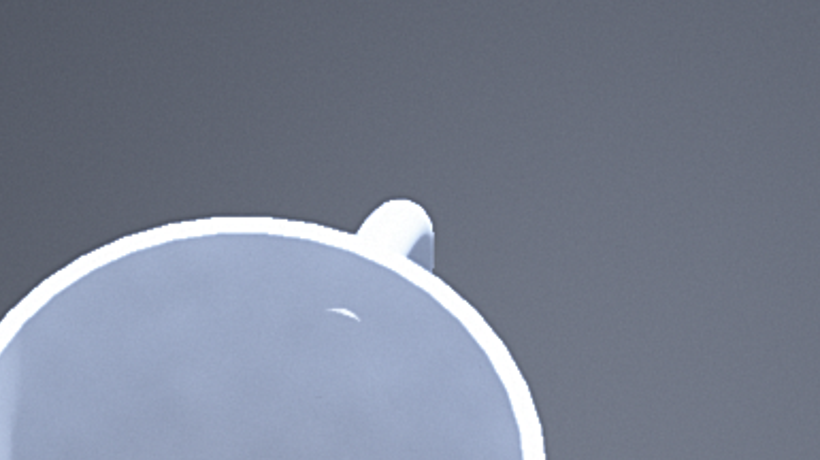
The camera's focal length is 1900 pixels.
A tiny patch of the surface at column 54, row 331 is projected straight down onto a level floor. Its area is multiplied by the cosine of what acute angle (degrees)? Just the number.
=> 90
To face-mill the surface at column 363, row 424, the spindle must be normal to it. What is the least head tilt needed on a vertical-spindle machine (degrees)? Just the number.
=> 90
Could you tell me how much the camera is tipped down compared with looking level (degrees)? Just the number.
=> 51
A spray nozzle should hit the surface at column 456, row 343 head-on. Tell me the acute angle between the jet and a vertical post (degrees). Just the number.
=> 90
